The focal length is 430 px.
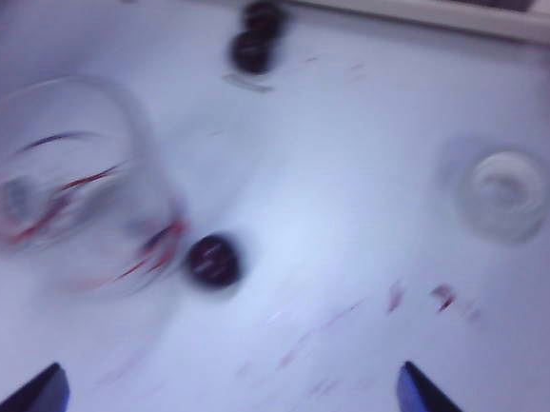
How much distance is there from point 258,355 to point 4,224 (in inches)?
6.87

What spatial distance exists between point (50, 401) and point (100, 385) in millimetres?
152

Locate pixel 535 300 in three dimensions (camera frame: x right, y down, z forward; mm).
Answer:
(131, 47, 221)

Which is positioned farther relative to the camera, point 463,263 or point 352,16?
point 352,16

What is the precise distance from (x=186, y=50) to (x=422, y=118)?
17.1 centimetres

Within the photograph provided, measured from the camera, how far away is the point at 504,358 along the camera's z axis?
0.693 ft

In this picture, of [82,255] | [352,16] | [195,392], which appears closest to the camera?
[195,392]

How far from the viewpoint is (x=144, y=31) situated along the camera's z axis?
322 mm

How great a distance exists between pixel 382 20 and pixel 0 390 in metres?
0.325

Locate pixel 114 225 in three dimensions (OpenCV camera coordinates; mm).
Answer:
(-93, 11, 252)

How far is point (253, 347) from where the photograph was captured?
0.222 metres

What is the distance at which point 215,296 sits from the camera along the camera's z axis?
235 mm

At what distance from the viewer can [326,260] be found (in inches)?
9.38

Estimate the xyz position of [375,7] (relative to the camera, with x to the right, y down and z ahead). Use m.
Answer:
(0.066, -0.131, 0.283)

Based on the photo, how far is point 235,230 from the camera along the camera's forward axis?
0.819 feet

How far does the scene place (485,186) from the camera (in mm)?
235

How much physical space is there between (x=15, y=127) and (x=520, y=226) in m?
0.321

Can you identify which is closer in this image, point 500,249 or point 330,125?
point 500,249

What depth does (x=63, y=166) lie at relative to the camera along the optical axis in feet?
0.902

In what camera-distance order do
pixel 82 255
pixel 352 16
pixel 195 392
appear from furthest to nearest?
pixel 352 16
pixel 82 255
pixel 195 392

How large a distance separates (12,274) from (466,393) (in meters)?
0.249

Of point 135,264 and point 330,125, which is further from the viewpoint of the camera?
point 330,125

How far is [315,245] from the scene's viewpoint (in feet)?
0.795
